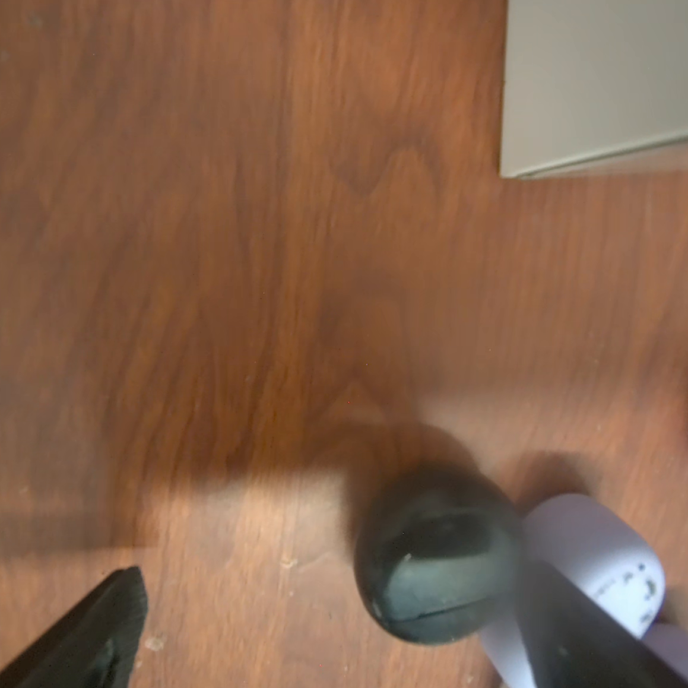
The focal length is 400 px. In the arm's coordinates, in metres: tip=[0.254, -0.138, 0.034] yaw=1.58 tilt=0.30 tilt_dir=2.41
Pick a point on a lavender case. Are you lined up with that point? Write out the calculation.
Lavender case: pixel (599, 560)
Spot straight below the gripper: (321, 513)
Gap right in the picture: about 0.071 m
Gap up in the picture: about -0.007 m
Picture right, in the arm's axes = (cos(yaw), sin(yaw)) = (cos(1.58), sin(1.58)) = (-0.009, 1.000)
Picture up, in the arm's axes = (-sin(yaw), cos(yaw)) = (-1.000, -0.009)
Move = gap right * picture right + gap up * picture up = 0.071 * (-0.009, 1.000) + (-0.007) * (-1.000, -0.009) = (0.006, 0.071) m
Target = tip + move = (0.254, -0.138) + (0.006, 0.071) = (0.260, -0.067) m
Distance to move = sqrt(0.006^2 + 0.071^2) = 0.071 m
Lined up (within 0.02 m)? 0.071 >= 0.02, so no
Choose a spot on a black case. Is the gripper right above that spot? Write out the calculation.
Black case: pixel (438, 560)
Spot straight below the gripper: (321, 513)
Gap right in the picture: about 0.024 m
Gap up in the picture: about 0.001 m
Picture right, in the arm's axes = (cos(yaw), sin(yaw)) = (cos(1.58), sin(1.58)) = (-0.009, 1.000)
Picture up, in the arm's axes = (-sin(yaw), cos(yaw)) = (-1.000, -0.009)
Move = gap right * picture right + gap up * picture up = 0.024 * (-0.009, 1.000) + 0.001 * (-1.000, -0.009) = (-0.001, 0.024) m
Target = tip + move = (0.254, -0.138) + (-0.001, 0.024) = (0.253, -0.114) m
Distance to move = sqrt((-0.001)^2 + 0.024^2) = 0.024 m
Lined up (within 0.02 m)? 0.024 >= 0.02, so no
